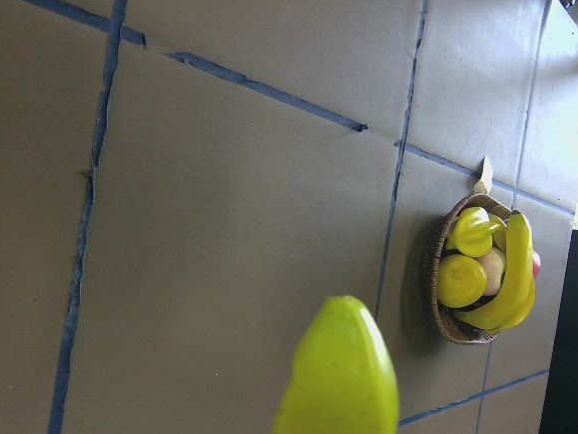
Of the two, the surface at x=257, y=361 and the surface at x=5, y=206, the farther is the surface at x=257, y=361.
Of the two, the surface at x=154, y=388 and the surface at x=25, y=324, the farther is the surface at x=154, y=388.
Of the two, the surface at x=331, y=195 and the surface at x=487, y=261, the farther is the surface at x=487, y=261.
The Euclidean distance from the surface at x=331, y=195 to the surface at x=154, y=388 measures 0.273 metres.
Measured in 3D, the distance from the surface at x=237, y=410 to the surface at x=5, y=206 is 0.292 metres.
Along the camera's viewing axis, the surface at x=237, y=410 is 0.470 metres out.
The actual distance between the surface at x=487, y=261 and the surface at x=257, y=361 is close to 0.394 metres.
